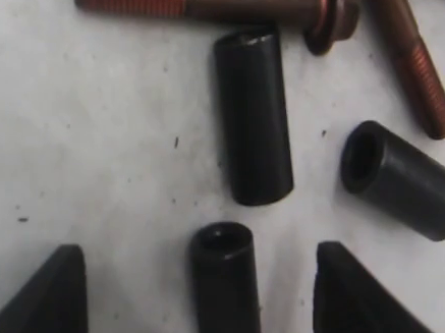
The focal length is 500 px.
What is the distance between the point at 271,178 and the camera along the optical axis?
115 mm

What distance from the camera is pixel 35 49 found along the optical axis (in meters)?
0.10

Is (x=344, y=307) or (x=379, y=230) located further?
(x=379, y=230)

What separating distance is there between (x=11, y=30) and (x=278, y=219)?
0.257 feet

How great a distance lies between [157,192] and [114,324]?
0.111 ft

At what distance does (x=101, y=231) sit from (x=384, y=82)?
81mm

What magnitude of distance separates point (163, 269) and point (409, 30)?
0.08 m

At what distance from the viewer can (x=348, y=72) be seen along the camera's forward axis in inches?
5.07

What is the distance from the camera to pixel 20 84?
104 mm

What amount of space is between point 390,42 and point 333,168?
0.04 m

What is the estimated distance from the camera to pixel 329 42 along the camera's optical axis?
0.374 ft

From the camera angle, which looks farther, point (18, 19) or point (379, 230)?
point (379, 230)

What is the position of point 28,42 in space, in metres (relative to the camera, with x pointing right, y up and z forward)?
(-0.040, 0.026, 0.102)

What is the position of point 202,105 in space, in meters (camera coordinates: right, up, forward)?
(-0.005, 0.014, 0.118)

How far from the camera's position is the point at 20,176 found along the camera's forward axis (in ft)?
0.36

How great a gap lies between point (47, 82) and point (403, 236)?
105 mm

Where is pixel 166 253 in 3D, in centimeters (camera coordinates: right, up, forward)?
(-1.4, -2.1, 12.5)

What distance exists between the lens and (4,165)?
107mm

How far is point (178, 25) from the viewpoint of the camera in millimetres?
112

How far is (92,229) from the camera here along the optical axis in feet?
0.38
